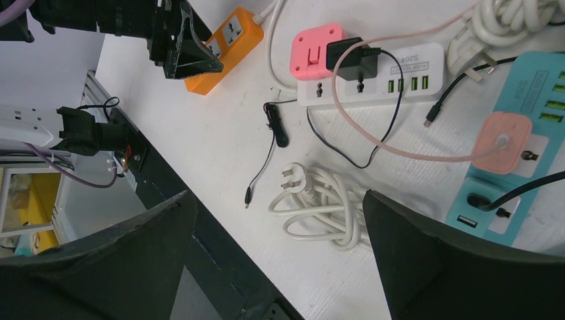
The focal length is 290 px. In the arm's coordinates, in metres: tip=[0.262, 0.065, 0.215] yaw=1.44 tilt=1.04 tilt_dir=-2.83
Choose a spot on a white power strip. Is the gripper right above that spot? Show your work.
White power strip: at (393, 80)
Going straight down, the gripper lands at: (390, 181)
Offset right in the picture ≈ 0.012 m
Offset up in the picture ≈ 0.101 m
Picture right, in the arm's axes = (cos(yaw), sin(yaw)) = (cos(1.44), sin(1.44)) = (0.130, 0.991)
Picture up, in the arm's axes = (-sin(yaw), cos(yaw)) = (-0.991, 0.130)
Move = offset right × picture right + offset up × picture up = 0.012 × (0.130, 0.991) + 0.101 × (-0.991, 0.130) = (-0.099, 0.025) m
Goal = tip + move = (0.262, 0.065) + (-0.099, 0.025) = (0.163, 0.090) m
Distance to move = √((-0.099)² + 0.025²) = 0.102 m
Lined up (within 0.02 m)? 0.102 ≥ 0.02, so no
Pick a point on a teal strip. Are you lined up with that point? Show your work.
Teal strip: at (526, 167)
Going straight down, the gripper lands at: (390, 181)
Offset right in the picture ≈ 0.113 m
Offset up in the picture ≈ 0.016 m
Picture right, in the arm's axes = (cos(yaw), sin(yaw)) = (cos(1.44), sin(1.44)) = (0.130, 0.991)
Picture up, in the arm's axes = (-sin(yaw), cos(yaw)) = (-0.991, 0.130)
Move = offset right × picture right + offset up × picture up = 0.113 × (0.130, 0.991) + 0.016 × (-0.991, 0.130) = (-0.001, 0.114) m
Goal = tip + move = (0.262, 0.065) + (-0.001, 0.114) = (0.261, 0.179) m
Distance to move = √((-0.001)² + 0.114²) = 0.114 m
Lined up (within 0.02 m)? 0.114 ≥ 0.02, so no
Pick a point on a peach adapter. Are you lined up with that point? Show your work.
Peach adapter: at (506, 141)
Going straight down, the gripper lands at: (390, 181)
Offset right in the picture ≈ 0.098 m
Offset up in the picture ≈ 0.032 m
Picture right, in the arm's axes = (cos(yaw), sin(yaw)) = (cos(1.44), sin(1.44)) = (0.130, 0.991)
Picture up, in the arm's axes = (-sin(yaw), cos(yaw)) = (-0.991, 0.130)
Move = offset right × picture right + offset up × picture up = 0.098 × (0.130, 0.991) + 0.032 × (-0.991, 0.130) = (-0.019, 0.101) m
Goal = tip + move = (0.262, 0.065) + (-0.019, 0.101) = (0.243, 0.166) m
Distance to move = √((-0.019)² + 0.101²) = 0.103 m
Lined up (within 0.02 m)? 0.103 ≥ 0.02, so no
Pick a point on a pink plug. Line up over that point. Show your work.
Pink plug: at (315, 50)
Going straight down, the gripper lands at: (390, 181)
Offset right in the picture ≈ -0.066 m
Offset up in the picture ≈ 0.145 m
Picture right, in the arm's axes = (cos(yaw), sin(yaw)) = (cos(1.44), sin(1.44)) = (0.130, 0.991)
Picture up, in the arm's axes = (-sin(yaw), cos(yaw)) = (-0.991, 0.130)
Move = offset right × picture right + offset up × picture up = -0.066 × (0.130, 0.991) + 0.145 × (-0.991, 0.130) = (-0.152, -0.047) m
Goal = tip + move = (0.262, 0.065) + (-0.152, -0.047) = (0.110, 0.018) m
Distance to move = √((-0.152)² + (-0.047)²) = 0.159 m
Lined up before the move (within 0.02 m)? 0.159 ≥ 0.02, so no
